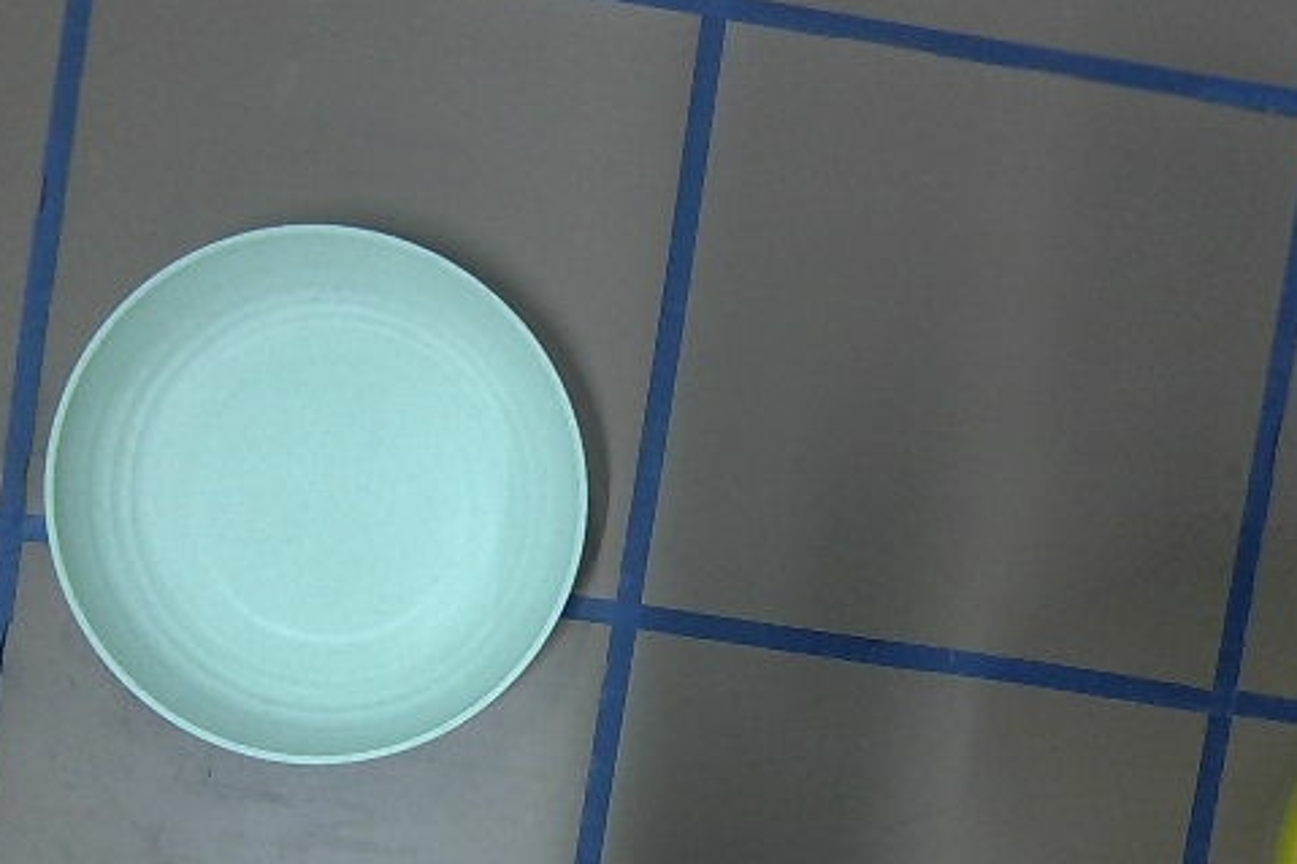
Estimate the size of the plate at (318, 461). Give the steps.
True span ≈ 20.0 cm
Opposite edges: (316, 226), (316, 762)
Span in the image = 762 - 226 = 536 px
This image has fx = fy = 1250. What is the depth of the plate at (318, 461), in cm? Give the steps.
Depth = focal length · true span / span in the image = 1250 · 20.0 / 536 = 46.6 cm
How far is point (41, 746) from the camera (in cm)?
49.4
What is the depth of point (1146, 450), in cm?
50.2
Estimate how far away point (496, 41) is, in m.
0.489
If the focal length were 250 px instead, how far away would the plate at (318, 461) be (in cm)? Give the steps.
Depth = focal length · true span / span in the image = 250 · 20.0 / 536 = 9.3 cm
